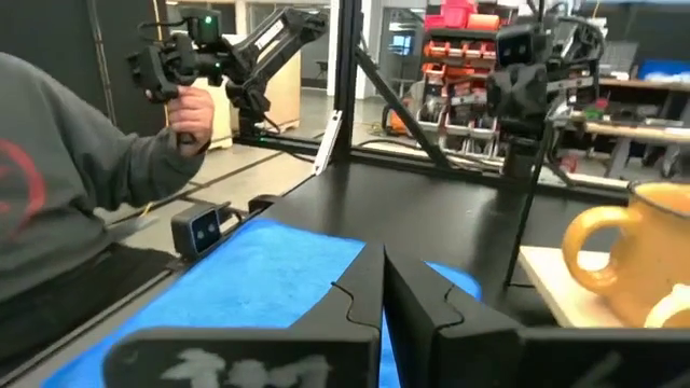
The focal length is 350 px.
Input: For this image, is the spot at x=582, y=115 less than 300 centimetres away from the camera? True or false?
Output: true
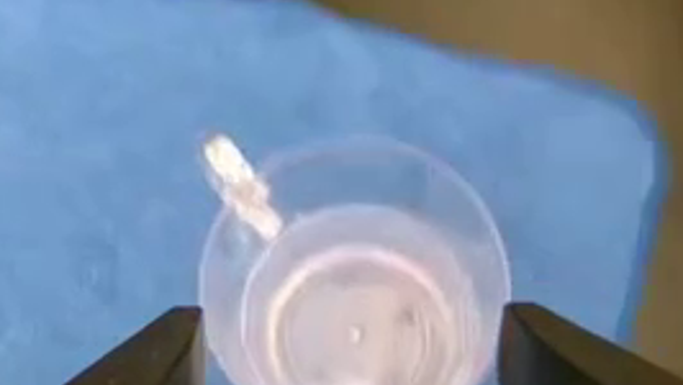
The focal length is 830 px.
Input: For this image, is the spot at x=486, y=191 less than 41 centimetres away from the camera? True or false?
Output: true
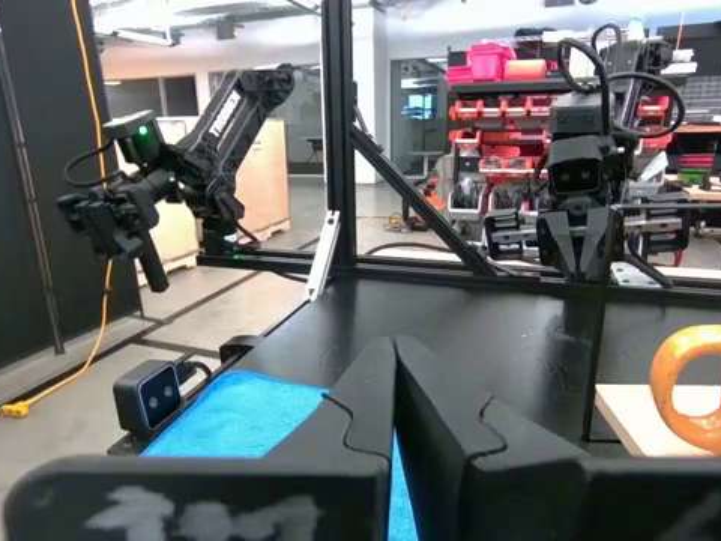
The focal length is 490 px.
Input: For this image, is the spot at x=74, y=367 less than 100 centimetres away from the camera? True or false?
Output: false
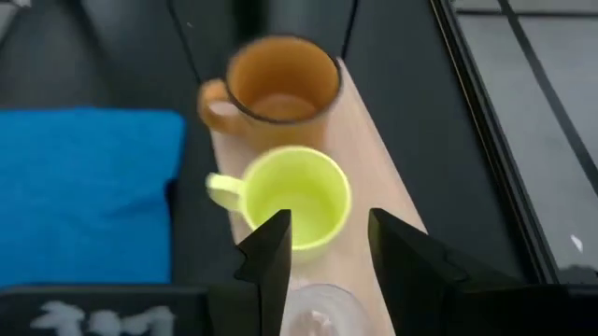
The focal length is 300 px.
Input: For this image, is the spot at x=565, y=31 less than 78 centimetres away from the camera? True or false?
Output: false
